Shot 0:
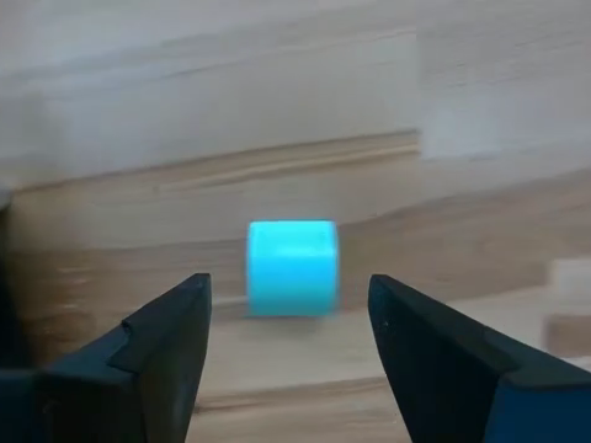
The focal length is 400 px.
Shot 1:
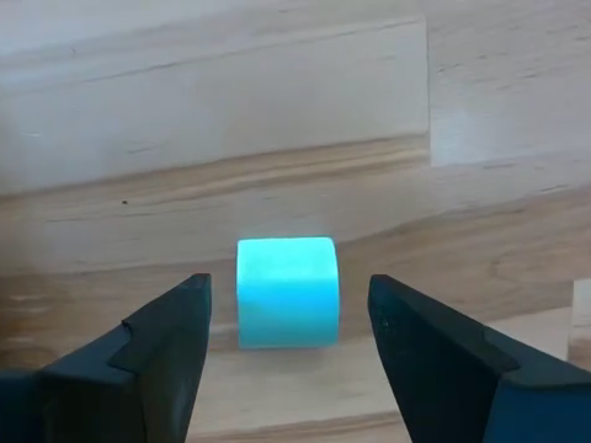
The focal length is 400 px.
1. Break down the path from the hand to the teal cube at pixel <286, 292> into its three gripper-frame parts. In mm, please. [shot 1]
Left: 3 mm, up: 0 mm and forward: 1 mm.
